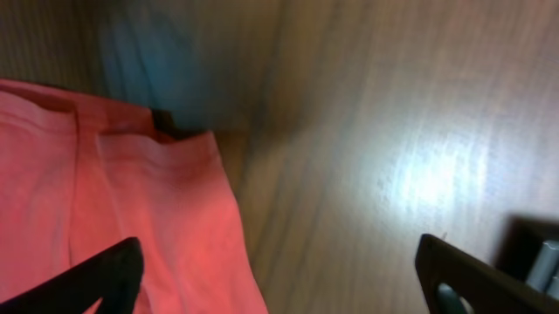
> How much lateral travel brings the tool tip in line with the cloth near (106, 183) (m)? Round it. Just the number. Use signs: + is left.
0.11
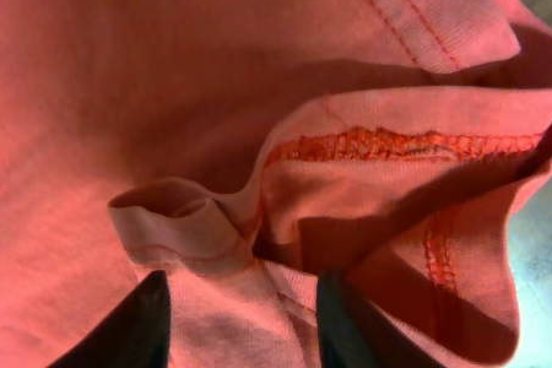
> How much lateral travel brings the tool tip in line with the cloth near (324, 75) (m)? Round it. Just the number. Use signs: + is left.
-0.02
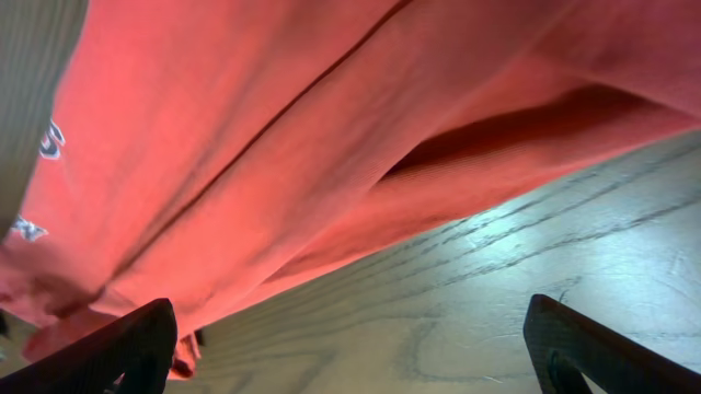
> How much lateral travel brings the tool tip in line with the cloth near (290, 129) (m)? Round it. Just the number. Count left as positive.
0.03
